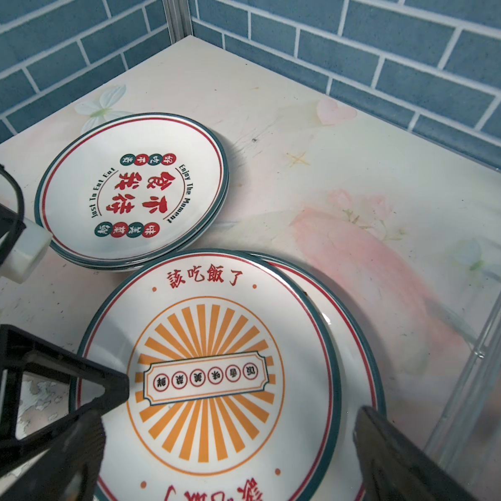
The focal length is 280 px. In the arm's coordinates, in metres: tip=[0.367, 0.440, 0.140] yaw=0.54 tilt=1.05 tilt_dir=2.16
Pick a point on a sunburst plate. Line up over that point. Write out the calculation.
Sunburst plate: pixel (208, 381)
Where the gripper would land: (237, 441)
Offset right in the image ≈ -0.021 m
Offset up in the image ≈ 0.037 m
Image right, in the arm's axes = (cos(yaw), sin(yaw)) = (cos(0.54), sin(0.54)) = (0.858, 0.514)
Image up, in the arm's axes = (-sin(yaw), cos(yaw)) = (-0.514, 0.858)
Move = offset right × image right + offset up × image up = -0.021 × (0.858, 0.514) + 0.037 × (-0.514, 0.858) = (-0.037, 0.021) m
Goal = tip + move = (0.367, 0.440) + (-0.037, 0.021) = (0.330, 0.461) m
Length of the move = √((-0.037)² + 0.021²) = 0.043 m
Already lined up (within 0.02 m)? 0.043 ≥ 0.02, so no
